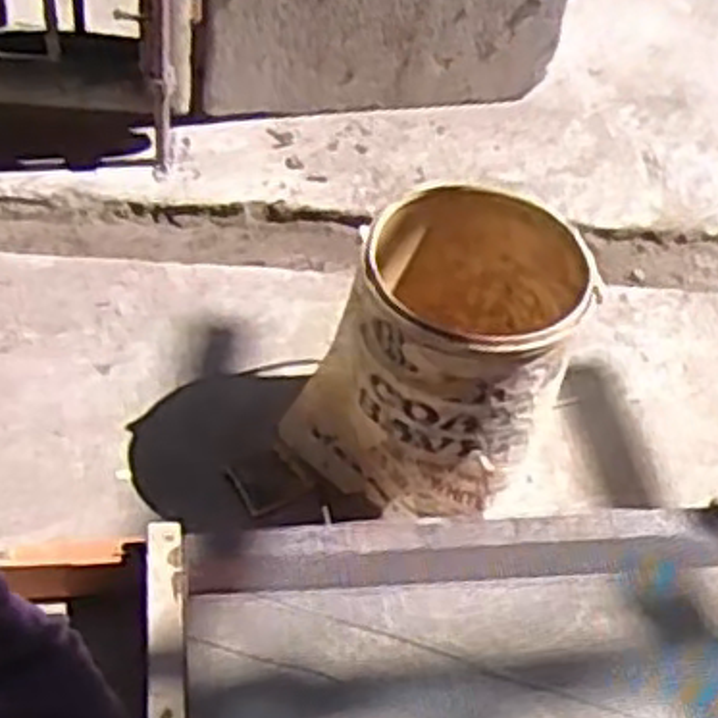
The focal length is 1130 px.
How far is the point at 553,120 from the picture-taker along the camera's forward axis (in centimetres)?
134.7

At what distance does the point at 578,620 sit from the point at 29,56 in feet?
2.507

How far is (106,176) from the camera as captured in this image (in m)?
1.175

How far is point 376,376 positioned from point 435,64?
561 mm

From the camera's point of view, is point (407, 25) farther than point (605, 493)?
Yes

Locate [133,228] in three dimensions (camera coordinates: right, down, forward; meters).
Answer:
(-0.228, -0.132, 1.153)

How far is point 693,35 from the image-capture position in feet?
4.940

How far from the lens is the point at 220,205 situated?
118.0 cm

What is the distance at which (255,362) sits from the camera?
40.10 inches

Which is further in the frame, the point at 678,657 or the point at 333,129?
the point at 333,129

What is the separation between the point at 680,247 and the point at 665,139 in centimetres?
18.5

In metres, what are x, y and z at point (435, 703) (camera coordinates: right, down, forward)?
(0.054, 0.244, 0.787)

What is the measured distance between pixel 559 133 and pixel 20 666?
3.532 ft

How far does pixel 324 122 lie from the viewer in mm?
1276

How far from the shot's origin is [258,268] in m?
1.125

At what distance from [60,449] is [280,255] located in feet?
1.088

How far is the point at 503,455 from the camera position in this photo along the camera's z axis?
87.2 cm

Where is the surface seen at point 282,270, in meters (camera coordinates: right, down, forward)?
(-0.076, -0.086, 1.122)

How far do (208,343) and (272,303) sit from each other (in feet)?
0.274

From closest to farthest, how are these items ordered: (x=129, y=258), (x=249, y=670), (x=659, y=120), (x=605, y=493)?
1. (x=249, y=670)
2. (x=605, y=493)
3. (x=129, y=258)
4. (x=659, y=120)

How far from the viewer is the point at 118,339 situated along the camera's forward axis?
102.1 cm

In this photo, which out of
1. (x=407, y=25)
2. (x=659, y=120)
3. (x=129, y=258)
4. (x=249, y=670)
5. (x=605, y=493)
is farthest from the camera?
(x=659, y=120)
